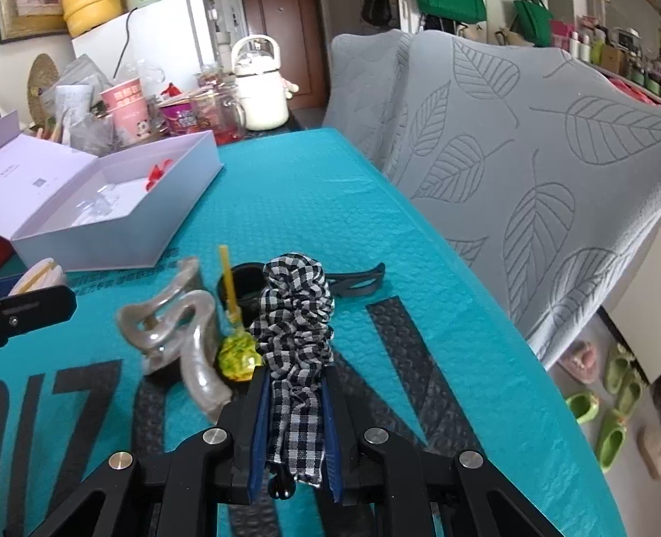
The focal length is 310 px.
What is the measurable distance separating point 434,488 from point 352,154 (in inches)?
15.03

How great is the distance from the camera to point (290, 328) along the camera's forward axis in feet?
0.38

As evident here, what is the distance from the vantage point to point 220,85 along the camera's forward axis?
1.658 feet

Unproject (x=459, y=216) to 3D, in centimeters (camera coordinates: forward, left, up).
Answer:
(38.3, -16.9, 6.9)

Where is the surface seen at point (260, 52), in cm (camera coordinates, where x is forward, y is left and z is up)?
(48.7, 11.8, 42.0)

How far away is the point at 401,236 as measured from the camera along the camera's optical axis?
0.26 meters

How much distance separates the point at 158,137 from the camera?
535 millimetres

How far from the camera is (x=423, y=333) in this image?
0.19 meters

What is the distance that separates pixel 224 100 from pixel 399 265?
406mm

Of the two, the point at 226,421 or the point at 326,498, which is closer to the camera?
the point at 226,421

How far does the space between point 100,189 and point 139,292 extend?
0.32 metres

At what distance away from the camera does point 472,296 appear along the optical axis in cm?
20.1

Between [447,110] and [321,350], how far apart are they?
1.377 feet

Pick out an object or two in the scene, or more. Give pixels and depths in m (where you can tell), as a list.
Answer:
- black-and-white checked scrunchie [296,322]: 0.117 m
- black band [245,278]
- stick [239,353]: 0.158 m

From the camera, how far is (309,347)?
0.11 meters

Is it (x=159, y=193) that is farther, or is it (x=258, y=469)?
(x=159, y=193)

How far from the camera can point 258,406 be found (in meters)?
0.09
